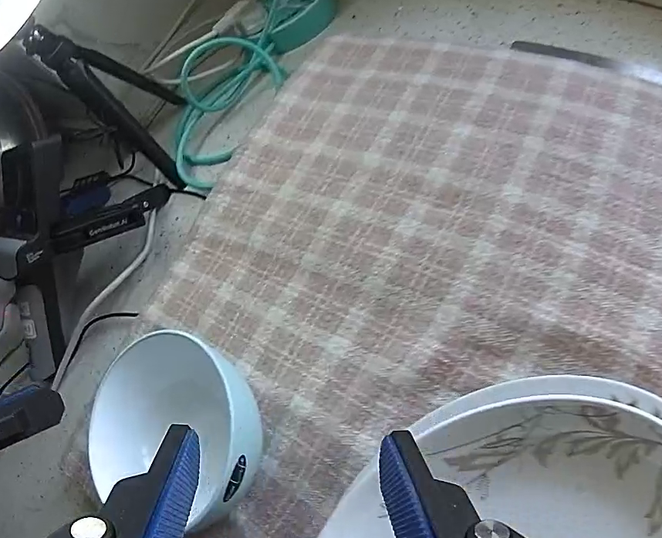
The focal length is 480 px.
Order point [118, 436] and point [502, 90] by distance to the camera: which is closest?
Point [118, 436].
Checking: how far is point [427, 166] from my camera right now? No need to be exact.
~0.29 m.
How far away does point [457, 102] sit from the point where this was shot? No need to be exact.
~0.30 m.
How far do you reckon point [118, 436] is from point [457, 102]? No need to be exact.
~0.30 m.
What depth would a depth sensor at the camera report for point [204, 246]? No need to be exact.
~0.34 m.
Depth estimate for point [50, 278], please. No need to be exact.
~0.39 m.
